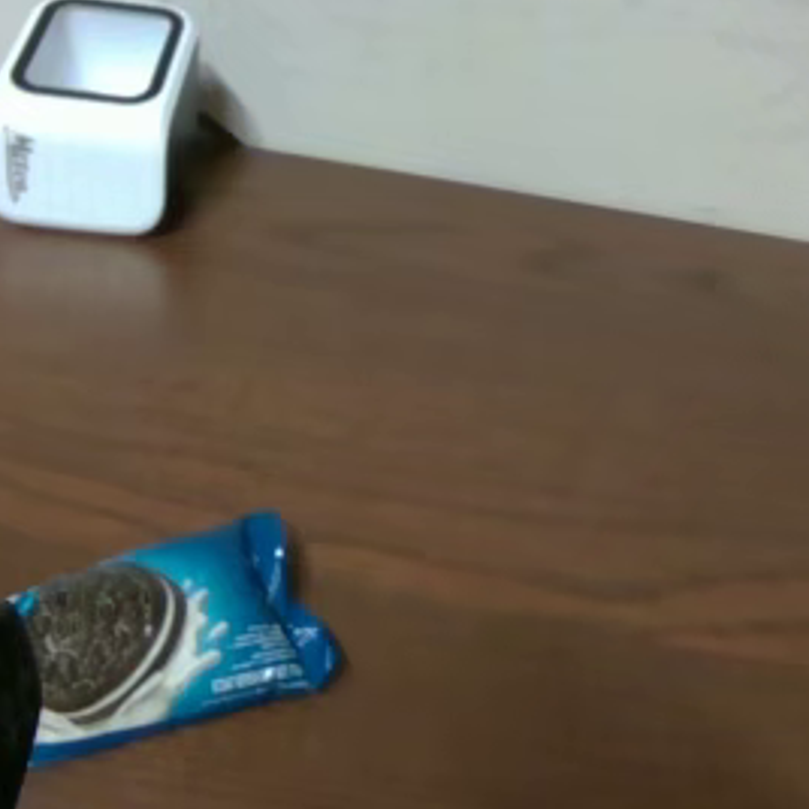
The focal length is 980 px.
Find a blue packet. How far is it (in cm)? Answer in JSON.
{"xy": [176, 638], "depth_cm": 25.6}
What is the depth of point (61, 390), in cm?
38.1
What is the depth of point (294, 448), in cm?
37.3
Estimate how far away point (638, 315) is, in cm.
50.3
